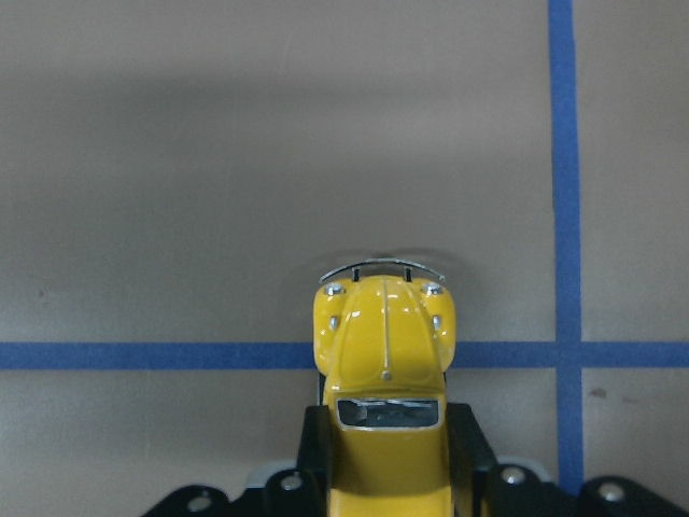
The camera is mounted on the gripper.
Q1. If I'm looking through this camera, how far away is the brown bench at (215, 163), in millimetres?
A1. 192 mm

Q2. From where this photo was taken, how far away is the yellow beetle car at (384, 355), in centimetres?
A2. 14.9 cm

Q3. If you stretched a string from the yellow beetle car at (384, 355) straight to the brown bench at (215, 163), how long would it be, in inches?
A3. 3.9 in

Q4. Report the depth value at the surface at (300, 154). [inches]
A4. 7.6 in

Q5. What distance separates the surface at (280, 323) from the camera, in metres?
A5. 0.189 m

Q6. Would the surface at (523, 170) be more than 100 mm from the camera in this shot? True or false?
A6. true

